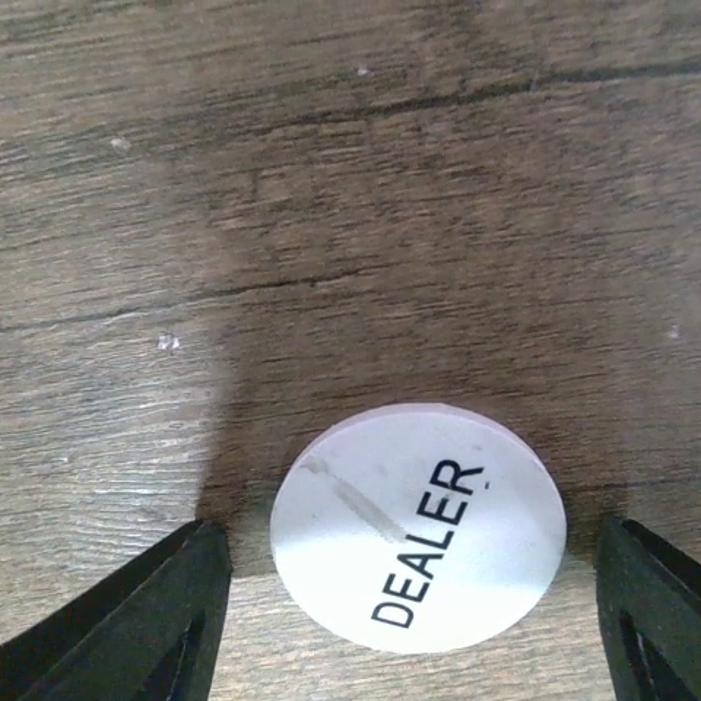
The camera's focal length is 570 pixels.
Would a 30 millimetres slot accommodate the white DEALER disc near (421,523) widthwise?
No
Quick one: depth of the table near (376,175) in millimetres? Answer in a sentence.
Its depth is about 75 millimetres.
